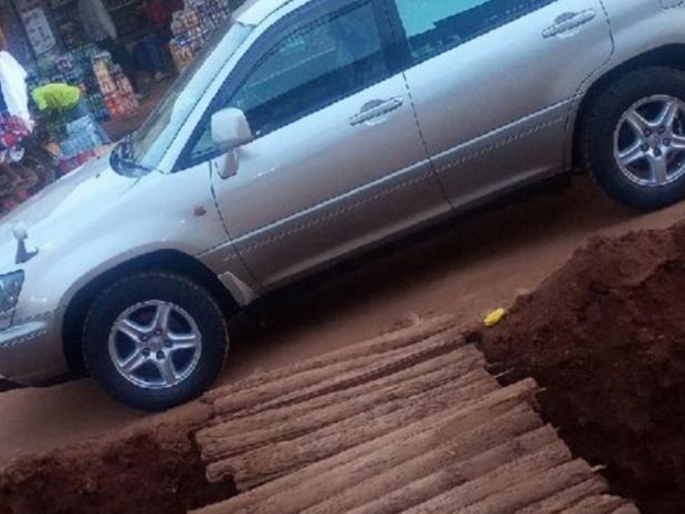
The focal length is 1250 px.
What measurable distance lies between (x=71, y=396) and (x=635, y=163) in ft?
12.2

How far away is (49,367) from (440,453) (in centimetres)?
282

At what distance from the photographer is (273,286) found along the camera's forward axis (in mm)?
6999

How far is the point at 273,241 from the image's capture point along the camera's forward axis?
684 cm

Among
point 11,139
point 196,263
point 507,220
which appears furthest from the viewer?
point 11,139

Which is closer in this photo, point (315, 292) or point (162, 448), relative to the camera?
point (162, 448)

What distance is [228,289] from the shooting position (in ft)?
22.7

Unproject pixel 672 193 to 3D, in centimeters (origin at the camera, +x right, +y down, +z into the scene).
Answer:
(192, -37, 727)

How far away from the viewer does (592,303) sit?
6.39 m

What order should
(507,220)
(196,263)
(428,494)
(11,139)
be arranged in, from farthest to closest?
(11,139)
(507,220)
(196,263)
(428,494)

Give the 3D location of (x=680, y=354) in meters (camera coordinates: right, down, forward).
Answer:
(1.74, 0.50, 6.44)

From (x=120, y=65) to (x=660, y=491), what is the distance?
14.0m

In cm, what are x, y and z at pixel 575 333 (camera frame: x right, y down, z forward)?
(119, 39, 640)

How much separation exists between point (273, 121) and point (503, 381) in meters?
1.89

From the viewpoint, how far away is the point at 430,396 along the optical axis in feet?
17.5

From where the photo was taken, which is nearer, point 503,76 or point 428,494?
point 428,494

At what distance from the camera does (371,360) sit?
5.80 m

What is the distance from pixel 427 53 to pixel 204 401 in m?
2.34

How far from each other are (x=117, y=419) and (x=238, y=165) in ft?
5.47

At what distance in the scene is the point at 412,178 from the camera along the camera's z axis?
6914 mm

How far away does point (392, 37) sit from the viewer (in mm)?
6913

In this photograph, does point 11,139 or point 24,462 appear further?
point 11,139

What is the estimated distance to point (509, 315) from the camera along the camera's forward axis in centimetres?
640
